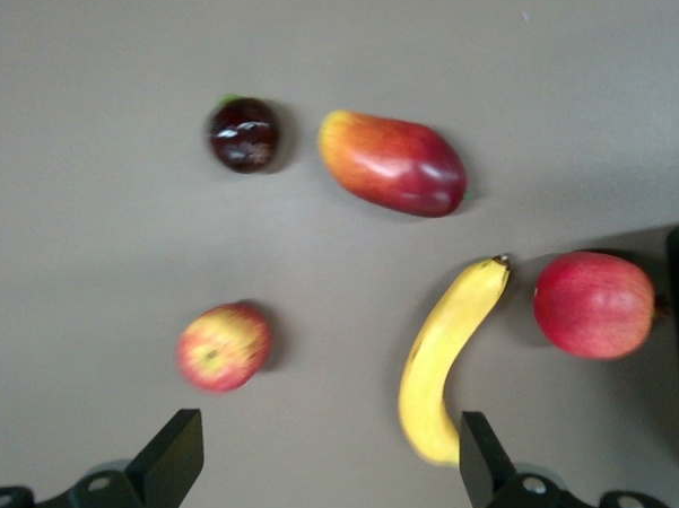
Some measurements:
The banana located at column 473, row 294 is positioned to the gripper's right.
To bring the tool in line with the pinkish-red round fruit located at column 594, row 301, nudge it right.
Measured against the claw, the apple located at column 225, row 344 lies left.
